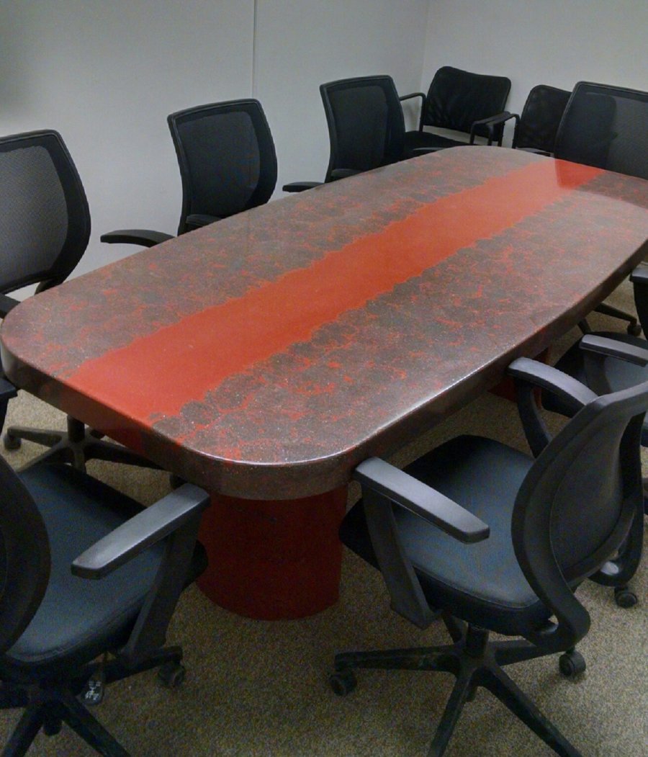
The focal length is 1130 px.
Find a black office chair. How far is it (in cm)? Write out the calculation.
Pixel: (217, 166)
Opposite edges: (148, 246), (262, 108)
Apparent size = sqrt((262 - 148)**2 + (246 - 108)**2) = 179 px
Actual size ~ 57.5 cm
Depth = focal length * actual size / apparent size = 1130 * 57.5 / 179 = 363.0 cm
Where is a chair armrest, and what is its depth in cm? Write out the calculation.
Pixel: (388, 534)
Opposite edges: (388, 463), (426, 626)
Apparent size = sqrt((426 - 388)**2 + (626 - 463)**2) = 167 px
Actual size ~ 33.0 cm
Depth = focal length * actual size / apparent size = 1130 * 33.0 / 167 = 223.3 cm
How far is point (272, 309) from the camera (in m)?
2.659
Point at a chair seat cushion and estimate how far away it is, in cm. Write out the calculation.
Pixel: (453, 560)
Opposite edges: (441, 446), (494, 629)
Apparent size = sqrt((494 - 441)**2 + (629 - 446)**2) = 191 px
Actual size ~ 40.2 cm
Depth = focal length * actual size / apparent size = 1130 * 40.2 / 191 = 237.8 cm
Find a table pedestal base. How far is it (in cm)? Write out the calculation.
Pixel: (273, 554)
Opposite edges: (201, 576), (341, 546)
Apparent size = sqrt((341 - 201)**2 + (576 - 546)**2) = 143 px
Actual size ~ 35.3 cm
Depth = focal length * actual size / apparent size = 1130 * 35.3 / 143 = 278.9 cm
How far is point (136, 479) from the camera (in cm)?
334.5
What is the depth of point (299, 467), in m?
2.172
